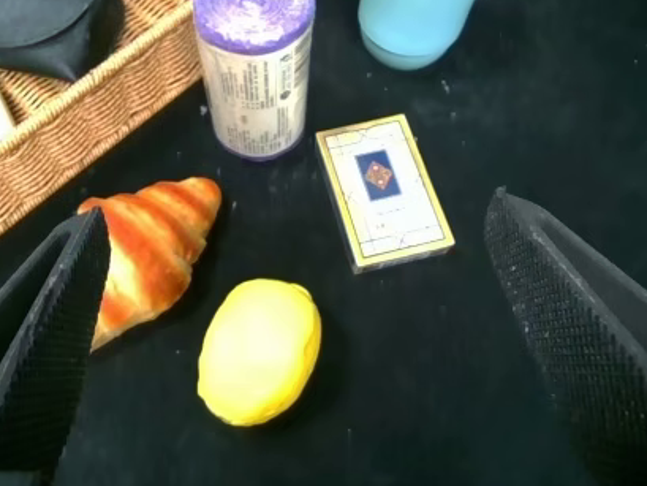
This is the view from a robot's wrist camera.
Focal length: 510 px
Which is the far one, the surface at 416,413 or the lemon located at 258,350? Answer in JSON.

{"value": "surface at 416,413"}

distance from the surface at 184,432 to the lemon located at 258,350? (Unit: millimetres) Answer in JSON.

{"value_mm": 78}

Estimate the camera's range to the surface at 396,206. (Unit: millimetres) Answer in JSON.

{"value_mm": 329}

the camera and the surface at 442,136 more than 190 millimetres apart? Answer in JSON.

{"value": true}

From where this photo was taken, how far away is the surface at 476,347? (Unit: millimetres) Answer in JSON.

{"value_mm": 316}

